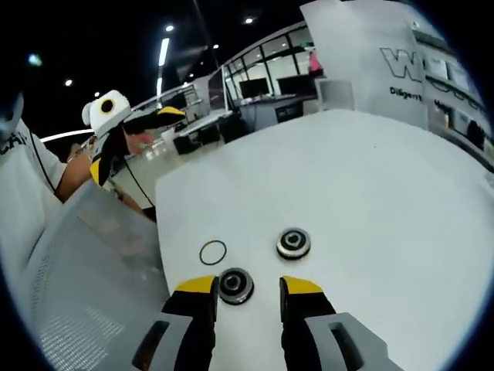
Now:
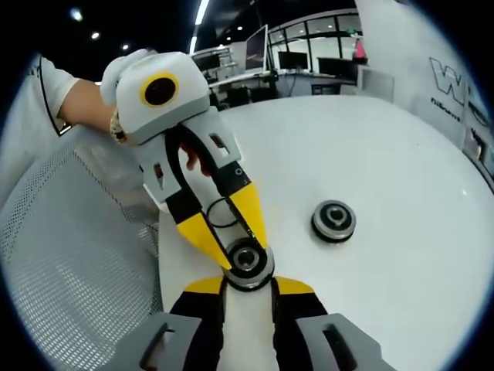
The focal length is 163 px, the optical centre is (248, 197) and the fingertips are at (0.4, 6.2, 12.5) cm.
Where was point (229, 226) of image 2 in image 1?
[218, 262]
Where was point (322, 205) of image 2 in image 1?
[282, 233]
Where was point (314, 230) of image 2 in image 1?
[279, 253]
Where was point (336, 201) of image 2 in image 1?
[294, 227]
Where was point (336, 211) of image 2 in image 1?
[292, 236]
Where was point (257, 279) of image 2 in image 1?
[242, 295]
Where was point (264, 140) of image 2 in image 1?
[234, 184]
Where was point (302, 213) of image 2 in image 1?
[269, 242]
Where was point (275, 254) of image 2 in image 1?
[253, 276]
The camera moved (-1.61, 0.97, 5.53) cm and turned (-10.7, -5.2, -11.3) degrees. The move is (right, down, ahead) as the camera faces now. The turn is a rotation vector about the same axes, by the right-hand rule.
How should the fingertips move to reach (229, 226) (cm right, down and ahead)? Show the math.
In image 1: (218, 262)
Lens distortion: small
Without the rotation = (218, 262) rotated by (10.7, 5.2, 11.3) degrees = (226, 223)
Disparity in x = 226 - 229 = -3 px, too small to triangulate
Depth by eye ~ 16.4 cm
Right of the camera = (x - centre x) * depth / focal length = (229 - 248) * 16.4 / 163 = -1.9 cm
Down from the camera = (y - centre y) * depth / focal length = (226 - 197) * 16.4 / 163 = 2.9 cm
From the fingertips = (right, down, depth) - fingertips = (-1.9, 2.9, 16.4) - (0.4, 6.2, 12.5) = (-2.3, -3.3, 3.9) cm
Between the fingers? no
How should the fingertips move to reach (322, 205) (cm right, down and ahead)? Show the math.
In image 1: (282, 233)
Lens distortion: too large to triangulate
Depth by eye ~ 14.2 cm
Right of the camera ~ 6.9 cm
Down from the camera ~ 0.7 cm
From the fingertips = (right, down, depth) - fingertips = (6.9, 0.7, 14.2) - (0.4, 6.2, 12.5) = (6.5, -5.5, 1.7) cm
Between the fingers? no
